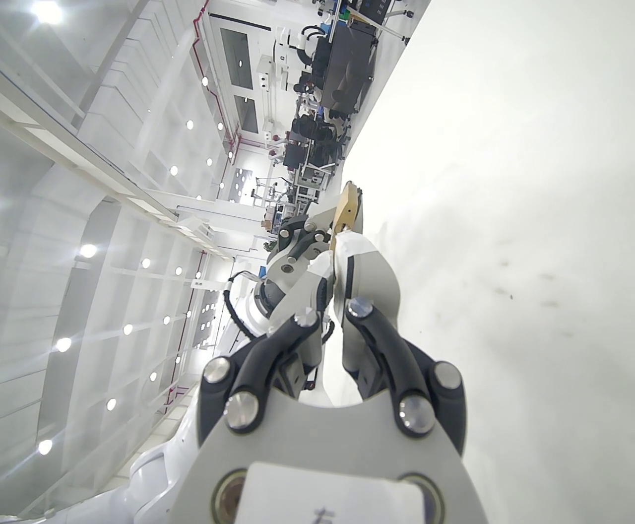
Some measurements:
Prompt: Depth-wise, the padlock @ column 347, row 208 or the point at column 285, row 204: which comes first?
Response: the padlock @ column 347, row 208

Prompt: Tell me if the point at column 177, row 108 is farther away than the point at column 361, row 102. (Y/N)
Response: Y

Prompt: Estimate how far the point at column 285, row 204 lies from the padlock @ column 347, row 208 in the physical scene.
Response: 5.62 m

